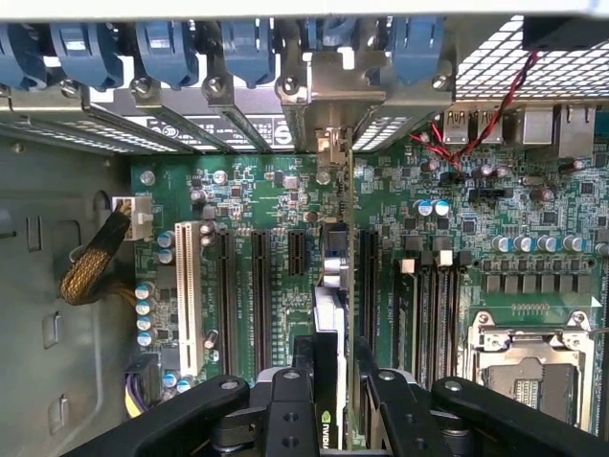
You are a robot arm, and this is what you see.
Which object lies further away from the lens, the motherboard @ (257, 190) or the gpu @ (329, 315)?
motherboard
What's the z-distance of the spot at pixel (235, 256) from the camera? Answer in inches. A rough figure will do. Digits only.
8
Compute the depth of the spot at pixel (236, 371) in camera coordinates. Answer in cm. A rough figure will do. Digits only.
22
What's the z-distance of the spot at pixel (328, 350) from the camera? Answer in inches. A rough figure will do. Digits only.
5
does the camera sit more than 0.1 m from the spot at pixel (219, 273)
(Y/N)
Y.
